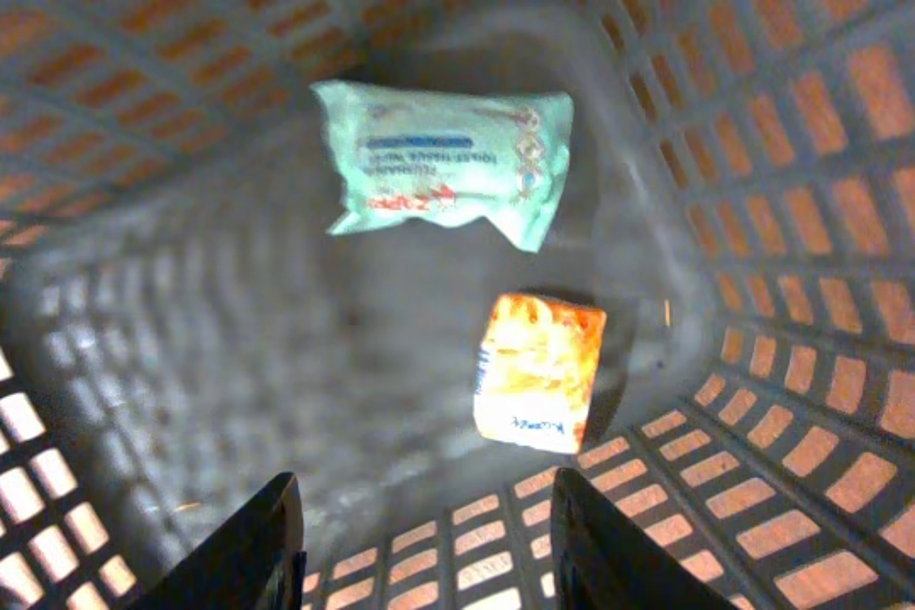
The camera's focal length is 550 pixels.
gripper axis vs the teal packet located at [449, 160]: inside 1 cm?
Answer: No
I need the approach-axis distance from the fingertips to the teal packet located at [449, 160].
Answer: About 19.3 cm, forward only.
